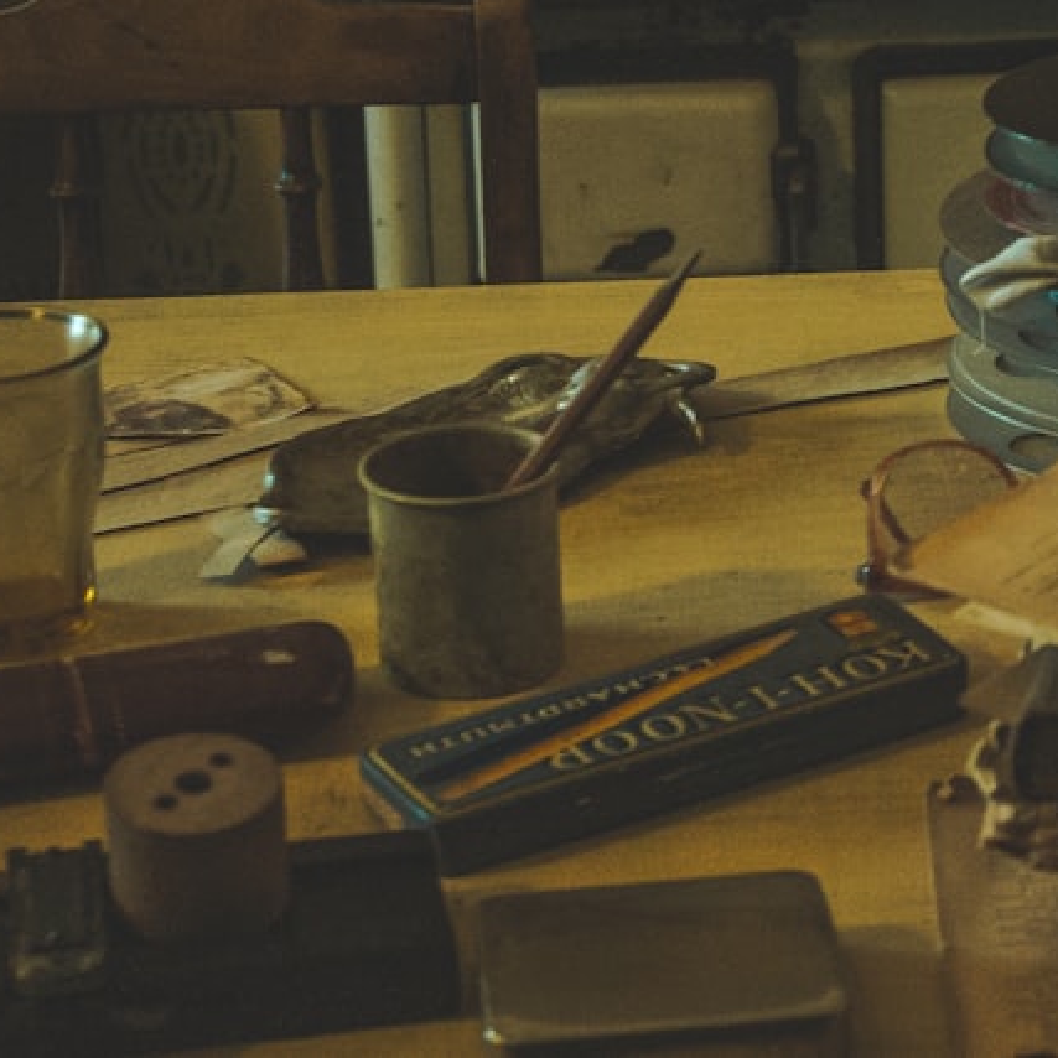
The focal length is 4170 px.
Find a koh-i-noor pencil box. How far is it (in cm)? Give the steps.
Pixel: (667, 734)
Opposite edges: (385, 808), (955, 650)
Size in pixels = sqrt((955 - 385)^2 + (808 - 650)^2) = 591 px
Actual size: about 20.4 cm
Distance from the camera = focal length * actual size / size in pixels = 4170 * 20.4 / 591 = 143.9 cm
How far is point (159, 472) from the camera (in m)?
1.70
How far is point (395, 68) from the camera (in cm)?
205.7
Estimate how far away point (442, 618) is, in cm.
148.4
